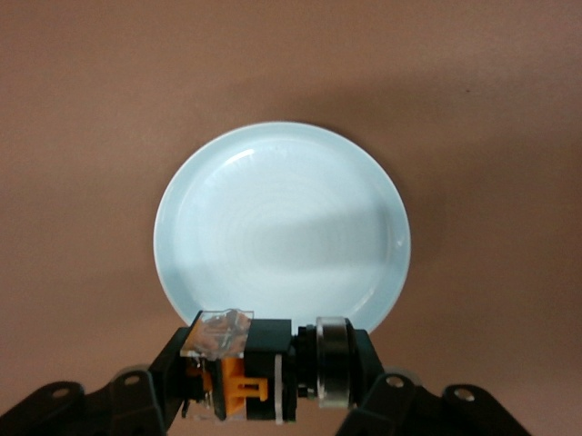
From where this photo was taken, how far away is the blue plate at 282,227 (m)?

0.264

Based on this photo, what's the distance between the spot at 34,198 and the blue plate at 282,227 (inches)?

7.5

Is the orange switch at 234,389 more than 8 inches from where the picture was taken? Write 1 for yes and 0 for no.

0

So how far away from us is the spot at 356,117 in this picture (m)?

0.249

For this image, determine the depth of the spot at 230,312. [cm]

15.1

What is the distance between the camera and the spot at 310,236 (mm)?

266

